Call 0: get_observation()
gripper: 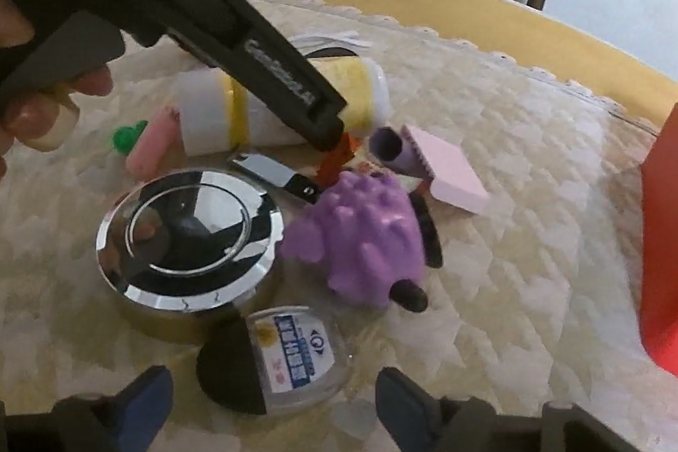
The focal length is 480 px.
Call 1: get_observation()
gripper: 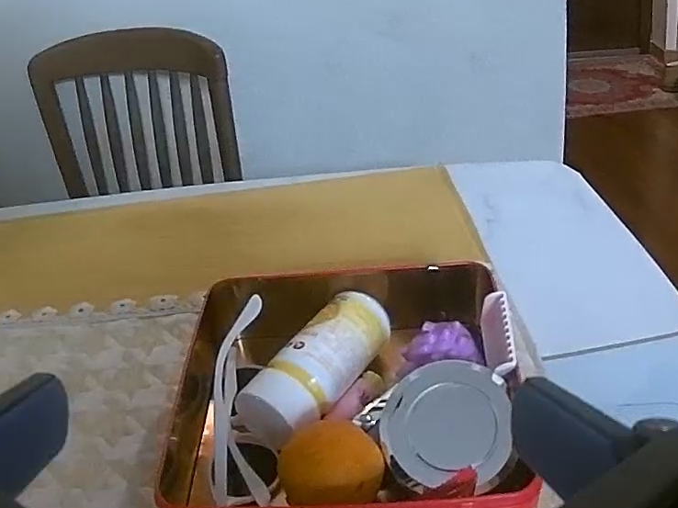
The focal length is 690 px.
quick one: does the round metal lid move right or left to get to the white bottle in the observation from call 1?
left
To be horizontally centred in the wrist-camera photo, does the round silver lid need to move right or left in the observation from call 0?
right
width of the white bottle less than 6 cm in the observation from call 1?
Yes
